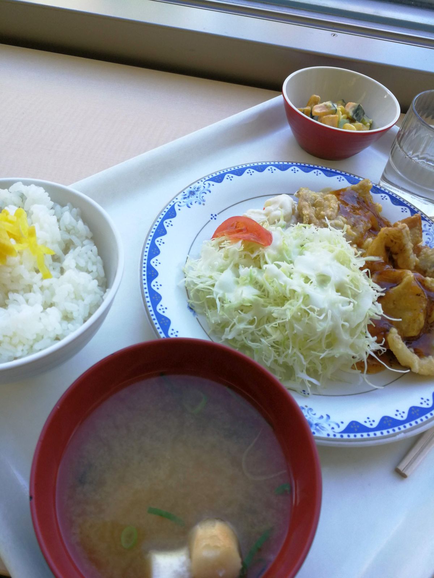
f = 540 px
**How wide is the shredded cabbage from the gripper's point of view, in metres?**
0.092 m

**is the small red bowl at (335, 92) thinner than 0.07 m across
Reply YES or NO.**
NO

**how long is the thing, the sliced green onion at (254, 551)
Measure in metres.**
0.025 m

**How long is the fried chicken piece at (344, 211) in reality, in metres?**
0.068 m

